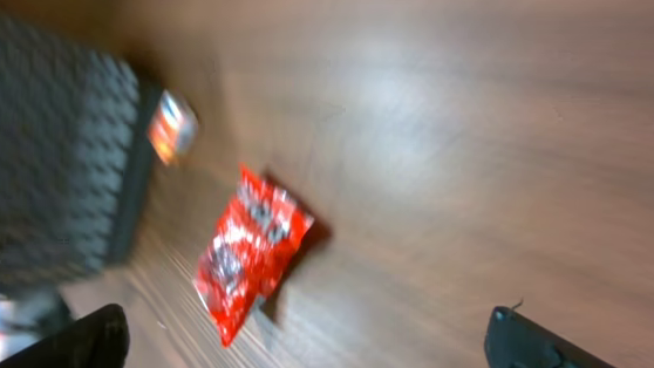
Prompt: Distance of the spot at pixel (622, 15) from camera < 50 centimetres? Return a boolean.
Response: True

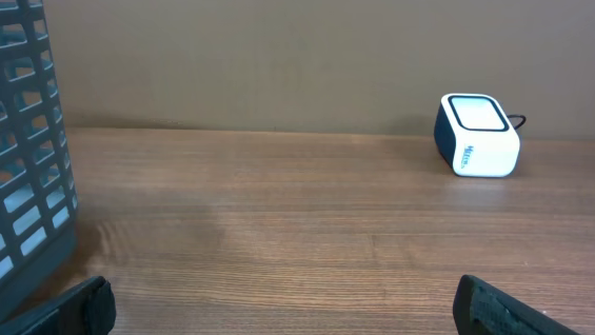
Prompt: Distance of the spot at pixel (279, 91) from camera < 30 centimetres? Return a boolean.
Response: False

